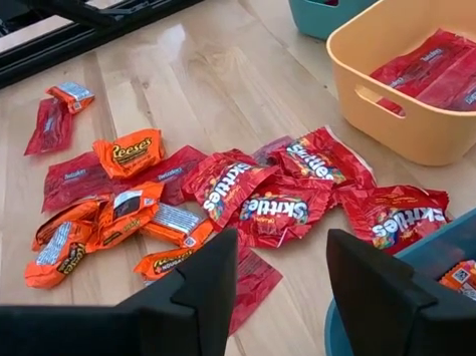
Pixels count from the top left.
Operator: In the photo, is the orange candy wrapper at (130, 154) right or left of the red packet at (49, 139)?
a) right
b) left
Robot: a) right
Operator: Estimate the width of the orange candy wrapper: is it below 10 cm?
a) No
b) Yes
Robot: b) Yes
